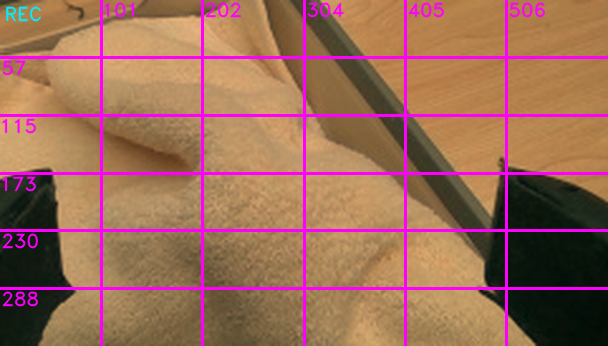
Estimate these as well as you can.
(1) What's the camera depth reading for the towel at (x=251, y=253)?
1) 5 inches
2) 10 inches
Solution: 1)
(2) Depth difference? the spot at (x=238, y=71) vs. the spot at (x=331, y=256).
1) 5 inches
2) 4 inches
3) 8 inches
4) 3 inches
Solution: 4)
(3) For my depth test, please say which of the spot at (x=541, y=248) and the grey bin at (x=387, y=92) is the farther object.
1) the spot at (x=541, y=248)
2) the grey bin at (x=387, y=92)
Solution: 2)
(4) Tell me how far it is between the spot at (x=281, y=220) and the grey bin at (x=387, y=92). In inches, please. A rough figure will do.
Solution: 4 inches
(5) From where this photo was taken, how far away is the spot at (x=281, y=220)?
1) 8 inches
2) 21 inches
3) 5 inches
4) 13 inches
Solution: 3)
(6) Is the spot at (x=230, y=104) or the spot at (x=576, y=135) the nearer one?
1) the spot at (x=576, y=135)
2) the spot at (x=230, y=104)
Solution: 2)
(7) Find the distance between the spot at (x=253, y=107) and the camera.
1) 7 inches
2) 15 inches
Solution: 1)
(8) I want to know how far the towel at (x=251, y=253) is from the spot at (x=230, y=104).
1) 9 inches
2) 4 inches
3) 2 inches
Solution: 3)
